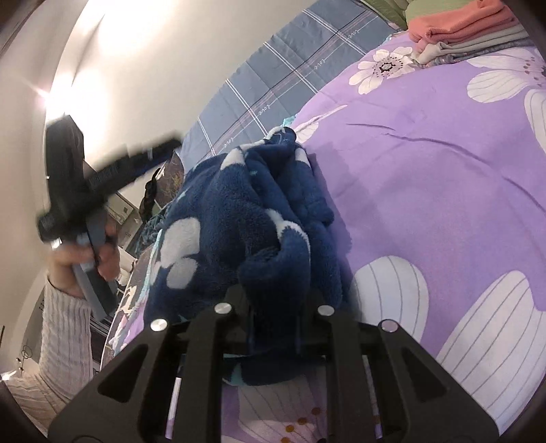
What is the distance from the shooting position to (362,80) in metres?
0.442

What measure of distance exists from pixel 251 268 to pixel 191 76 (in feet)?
4.923

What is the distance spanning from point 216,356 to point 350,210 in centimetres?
14.1

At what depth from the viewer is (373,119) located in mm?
198

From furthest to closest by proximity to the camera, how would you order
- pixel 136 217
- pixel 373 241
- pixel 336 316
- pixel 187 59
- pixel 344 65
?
pixel 136 217 > pixel 187 59 > pixel 344 65 > pixel 373 241 > pixel 336 316

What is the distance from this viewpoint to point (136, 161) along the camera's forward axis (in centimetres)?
15.1

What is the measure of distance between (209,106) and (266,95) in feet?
1.301

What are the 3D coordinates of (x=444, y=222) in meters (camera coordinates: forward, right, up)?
(0.092, 0.099, -0.003)

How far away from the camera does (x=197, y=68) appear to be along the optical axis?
41.71 inches

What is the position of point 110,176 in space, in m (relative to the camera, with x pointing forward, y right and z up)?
(0.127, -0.130, 0.032)

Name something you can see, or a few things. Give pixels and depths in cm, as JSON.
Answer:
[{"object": "sheet", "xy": [426, 154], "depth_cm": 11.9}]

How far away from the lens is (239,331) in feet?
0.229

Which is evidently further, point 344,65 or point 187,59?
point 187,59

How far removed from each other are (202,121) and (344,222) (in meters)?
1.241

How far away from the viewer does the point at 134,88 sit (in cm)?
112.5

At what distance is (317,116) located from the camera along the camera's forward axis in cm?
49.7

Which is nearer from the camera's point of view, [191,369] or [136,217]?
[191,369]

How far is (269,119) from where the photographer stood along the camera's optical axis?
93.0cm
